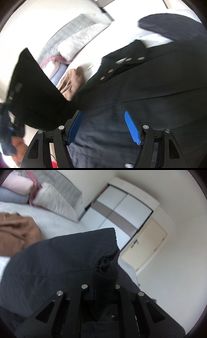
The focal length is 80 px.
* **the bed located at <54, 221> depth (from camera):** 0.70 m.
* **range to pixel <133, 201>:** 1.82 m.
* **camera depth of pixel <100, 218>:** 2.17 m.
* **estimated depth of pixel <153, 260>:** 2.13 m.
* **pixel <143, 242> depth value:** 2.32 m.
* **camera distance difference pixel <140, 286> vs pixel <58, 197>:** 1.07 m.
